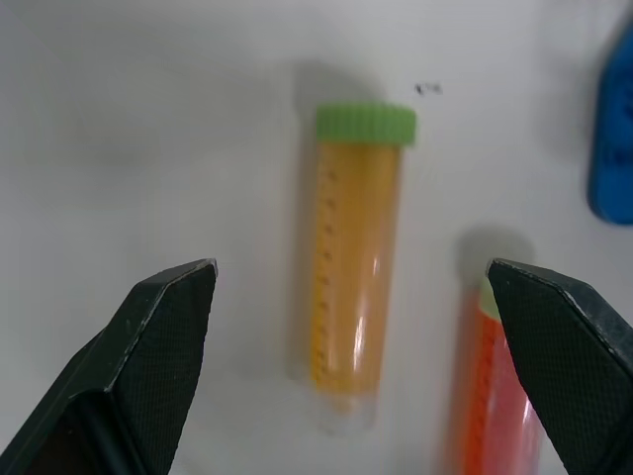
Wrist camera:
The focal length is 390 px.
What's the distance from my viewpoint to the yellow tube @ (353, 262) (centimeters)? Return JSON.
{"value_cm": 13.5}
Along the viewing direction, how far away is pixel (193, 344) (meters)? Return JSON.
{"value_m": 0.083}
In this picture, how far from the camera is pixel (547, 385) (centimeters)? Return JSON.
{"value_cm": 7.6}
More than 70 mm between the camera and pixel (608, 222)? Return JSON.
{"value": true}
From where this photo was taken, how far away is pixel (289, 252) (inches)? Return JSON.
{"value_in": 5.9}
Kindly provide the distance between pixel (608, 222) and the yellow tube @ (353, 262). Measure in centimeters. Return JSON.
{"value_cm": 11.5}
